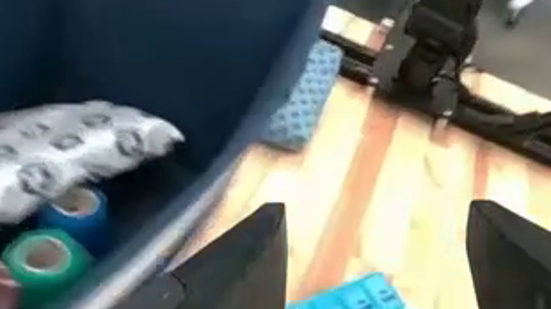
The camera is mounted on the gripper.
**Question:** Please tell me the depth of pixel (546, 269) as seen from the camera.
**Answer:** Roughly 74 millimetres.

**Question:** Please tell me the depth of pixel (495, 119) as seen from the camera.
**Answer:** Roughly 774 millimetres.

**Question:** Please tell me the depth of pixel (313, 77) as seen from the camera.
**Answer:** Roughly 680 millimetres.

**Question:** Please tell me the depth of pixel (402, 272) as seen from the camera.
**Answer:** Roughly 568 millimetres.

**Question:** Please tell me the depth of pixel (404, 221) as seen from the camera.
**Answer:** Roughly 623 millimetres.

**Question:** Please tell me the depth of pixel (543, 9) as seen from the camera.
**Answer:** Roughly 3732 millimetres.

